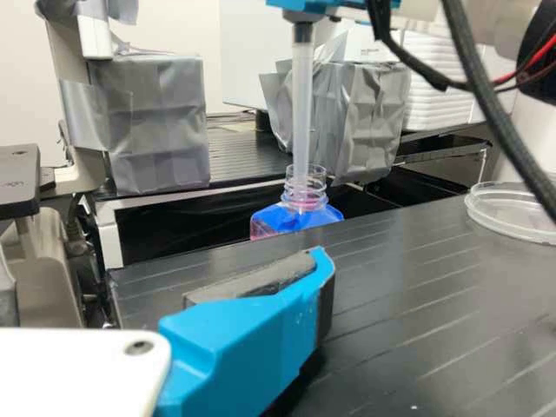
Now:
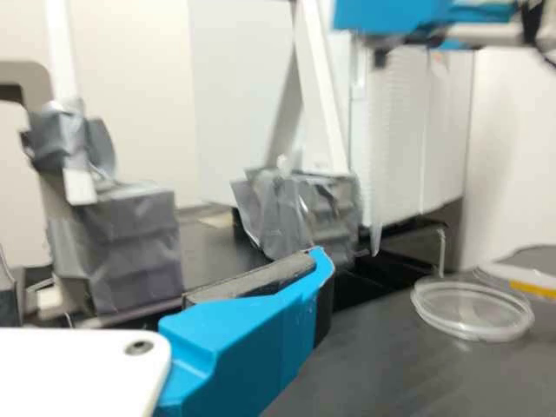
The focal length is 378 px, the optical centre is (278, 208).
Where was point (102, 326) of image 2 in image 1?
[124, 211]
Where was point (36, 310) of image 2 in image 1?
[51, 184]
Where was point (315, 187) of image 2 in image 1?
[362, 73]
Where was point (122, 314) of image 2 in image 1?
[146, 199]
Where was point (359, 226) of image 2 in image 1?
[402, 130]
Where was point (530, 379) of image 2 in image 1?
out of view
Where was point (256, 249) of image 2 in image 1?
[284, 152]
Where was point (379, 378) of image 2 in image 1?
[433, 269]
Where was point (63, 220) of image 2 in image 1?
[78, 82]
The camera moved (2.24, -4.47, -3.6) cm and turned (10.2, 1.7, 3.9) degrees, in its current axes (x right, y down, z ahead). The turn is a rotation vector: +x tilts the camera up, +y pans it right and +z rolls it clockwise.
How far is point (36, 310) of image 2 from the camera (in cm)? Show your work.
Match in image 1: (51, 184)
Lens distortion: small
Without the rotation = (51, 184) rotated by (-10.2, -1.7, -3.9) degrees = (35, 268)
Disparity in y = 268 - 310 = -42 px
Pixels from centre = 268 - 208 = 60 px
Depth = (focal length * move down - pixels from centre * move ahead) / disparity = (378 * (-4.47) - 60 * (-3.6)) / (-42) = (-1689.66 - (-216)) / (-42) = -1473.66 / (-42) = 35.1 cm
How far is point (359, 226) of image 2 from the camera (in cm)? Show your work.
Match in image 1: (402, 130)
Lens distortion: small
Without the rotation = (402, 130) rotated by (-10.2, -1.7, -3.9) degrees = (384, 191)
Disparity in y = 191 - 226 = -35 px
Pixels from centre = 191 - 208 = -17 px
Depth = (focal length * move down - pixels from centre * move ahead) / disparity = (378 * (-4.47) - (-17) * (-3.6)) / (-35) = (-1689.66 - 61.2) / (-35) = -1750.86 / (-35) = 50.0 cm
